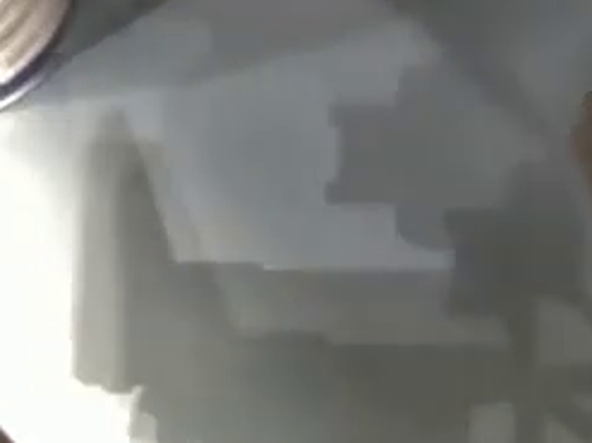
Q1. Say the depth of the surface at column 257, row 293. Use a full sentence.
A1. The estimated depth of the surface at column 257, row 293 from the camera is 19 cm.

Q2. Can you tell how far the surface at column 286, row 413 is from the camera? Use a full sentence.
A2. From the lens, the surface at column 286, row 413 is about 19 cm away.

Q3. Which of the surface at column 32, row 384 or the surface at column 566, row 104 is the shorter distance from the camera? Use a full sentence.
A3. From the camera's viewpoint, the closer of the surface at column 32, row 384 and the surface at column 566, row 104 is the surface at column 32, row 384.

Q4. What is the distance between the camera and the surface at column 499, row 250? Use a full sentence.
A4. By my estimate, the surface at column 499, row 250 is 20 cm from the camera.

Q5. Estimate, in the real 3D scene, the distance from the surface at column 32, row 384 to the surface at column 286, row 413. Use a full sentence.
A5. The distance separating the surface at column 32, row 384 and the surface at column 286, row 413 is roughly 6 cm.

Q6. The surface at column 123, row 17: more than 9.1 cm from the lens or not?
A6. yep

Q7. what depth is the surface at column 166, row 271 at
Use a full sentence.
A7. The camera sees the surface at column 166, row 271 at a depth of 19 cm.

